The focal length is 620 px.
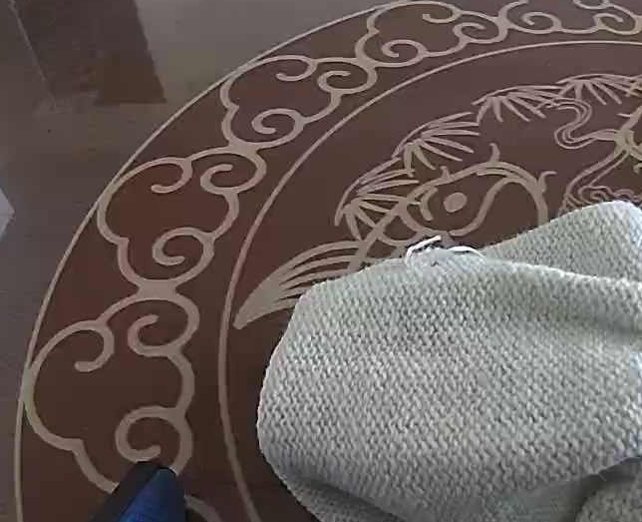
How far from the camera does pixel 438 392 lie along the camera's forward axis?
0.266 ft

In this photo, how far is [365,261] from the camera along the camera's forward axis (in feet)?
0.465

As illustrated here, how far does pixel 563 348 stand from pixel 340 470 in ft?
0.117

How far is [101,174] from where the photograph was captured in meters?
0.181

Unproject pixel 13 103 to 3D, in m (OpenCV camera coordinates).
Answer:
(-0.127, -0.064, 0.223)

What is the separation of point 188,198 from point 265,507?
8.8cm

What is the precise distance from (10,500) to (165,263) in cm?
6.9

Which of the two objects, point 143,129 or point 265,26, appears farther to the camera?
point 265,26

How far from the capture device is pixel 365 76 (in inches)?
7.45

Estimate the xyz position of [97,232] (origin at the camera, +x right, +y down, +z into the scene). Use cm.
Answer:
(-6.3, -0.8, 16.5)

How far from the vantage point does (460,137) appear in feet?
0.539

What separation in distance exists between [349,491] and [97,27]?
23.9 cm

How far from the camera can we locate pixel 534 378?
77 millimetres

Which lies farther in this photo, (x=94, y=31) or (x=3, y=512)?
(x=94, y=31)

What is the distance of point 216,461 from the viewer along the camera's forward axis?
11.8 centimetres

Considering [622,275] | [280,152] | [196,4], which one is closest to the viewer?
[622,275]

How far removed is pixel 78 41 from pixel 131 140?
9.4 centimetres

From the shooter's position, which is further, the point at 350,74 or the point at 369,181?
the point at 350,74

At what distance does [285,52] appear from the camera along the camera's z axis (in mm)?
206

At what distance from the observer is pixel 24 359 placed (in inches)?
5.59

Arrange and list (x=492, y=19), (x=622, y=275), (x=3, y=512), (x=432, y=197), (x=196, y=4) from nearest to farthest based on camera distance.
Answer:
(x=622, y=275), (x=3, y=512), (x=432, y=197), (x=492, y=19), (x=196, y=4)

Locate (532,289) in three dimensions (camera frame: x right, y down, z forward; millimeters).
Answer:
(30, 4, 83)

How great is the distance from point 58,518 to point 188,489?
0.032 metres
